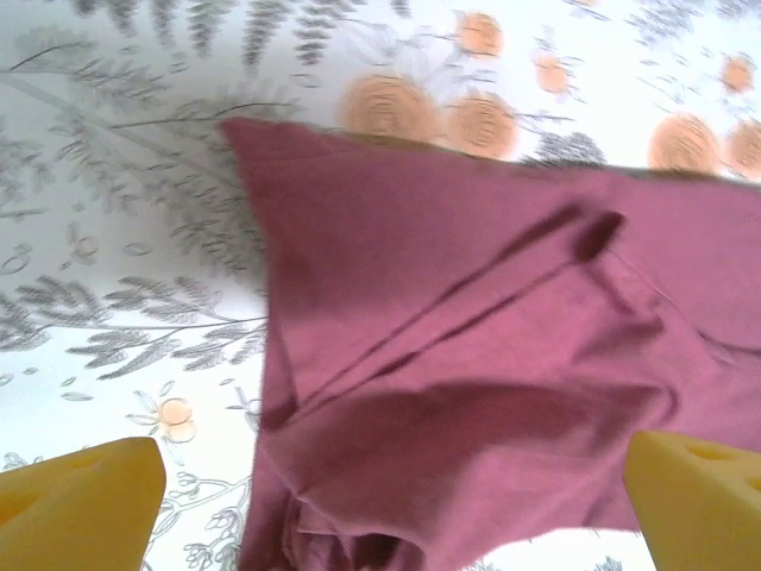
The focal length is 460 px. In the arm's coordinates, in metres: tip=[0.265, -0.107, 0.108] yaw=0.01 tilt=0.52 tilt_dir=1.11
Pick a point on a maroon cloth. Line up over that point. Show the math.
Maroon cloth: at (482, 321)
Where the gripper would land: (337, 381)
Gap right in the picture ≈ 0.058 m
Gap up in the picture ≈ 0.020 m
Picture right, in the arm's axes = (cos(yaw), sin(yaw)) = (cos(0.01), sin(0.01)) = (1.000, 0.010)
Picture up, in the arm's axes = (-sin(yaw), cos(yaw)) = (-0.010, 1.000)
Move = gap right * picture right + gap up * picture up = 0.058 * (1.000, 0.010) + 0.020 * (-0.010, 1.000) = (0.058, 0.021) m
Goal = tip + move = (0.265, -0.107) + (0.058, 0.021) = (0.323, -0.086) m
Distance to move = sqrt(0.058^2 + 0.021^2) = 0.062 m
Lined up to begin with (within 0.02 m)? 0.062 >= 0.02, so no
